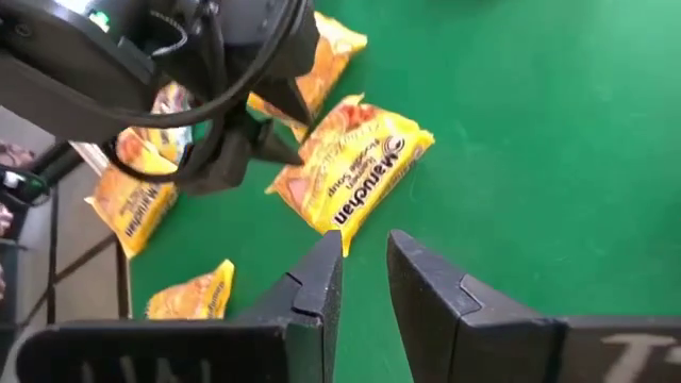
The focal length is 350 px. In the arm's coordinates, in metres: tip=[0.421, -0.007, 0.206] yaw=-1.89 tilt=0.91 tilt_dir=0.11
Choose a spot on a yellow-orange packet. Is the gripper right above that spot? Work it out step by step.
Yellow-orange packet: at (356, 176)
Going straight down, the gripper lands at: (474, 313)
Gap right in the image ≈ -0.078 m
Gap up in the image ≈ 0.121 m
Image right, in the arm's axes = (cos(yaw), sin(yaw)) = (cos(-1.89), sin(-1.89)) = (-0.314, -0.949)
Image up, in the arm's axes = (-sin(yaw), cos(yaw)) = (0.949, -0.314)
Move = gap right × image right + gap up × image up = -0.078 × (-0.314, -0.949) + 0.121 × (0.949, -0.314) = (0.139, 0.036) m
New position = tip + move = (0.421, -0.007) + (0.139, 0.036) = (0.560, 0.029) m
Distance to move = √(0.139² + 0.036²) = 0.144 m
Lined up (within 0.02 m)? 0.144 ≥ 0.02, so no
